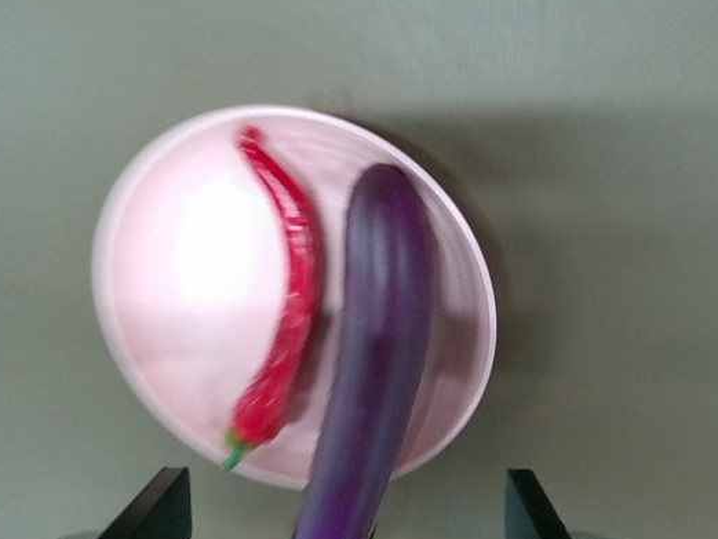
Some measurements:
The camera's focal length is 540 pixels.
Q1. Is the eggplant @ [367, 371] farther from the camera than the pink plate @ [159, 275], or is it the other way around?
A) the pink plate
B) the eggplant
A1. A)

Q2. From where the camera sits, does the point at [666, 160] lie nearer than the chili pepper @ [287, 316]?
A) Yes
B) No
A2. A)

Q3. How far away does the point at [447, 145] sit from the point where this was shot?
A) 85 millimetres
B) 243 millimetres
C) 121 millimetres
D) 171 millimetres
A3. B)

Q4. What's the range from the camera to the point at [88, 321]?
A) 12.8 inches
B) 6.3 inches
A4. A)

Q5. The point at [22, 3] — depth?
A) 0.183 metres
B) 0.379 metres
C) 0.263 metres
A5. C)

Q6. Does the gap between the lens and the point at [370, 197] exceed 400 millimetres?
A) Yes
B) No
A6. B)

